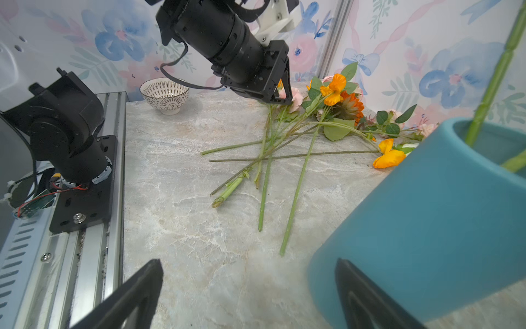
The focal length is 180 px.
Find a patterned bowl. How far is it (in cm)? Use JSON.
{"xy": [159, 98], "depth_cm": 41.2}
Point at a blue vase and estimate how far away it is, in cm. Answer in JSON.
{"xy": [433, 234], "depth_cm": 10.5}
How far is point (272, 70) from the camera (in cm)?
23.2
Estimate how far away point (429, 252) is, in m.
0.109
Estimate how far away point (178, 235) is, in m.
0.268
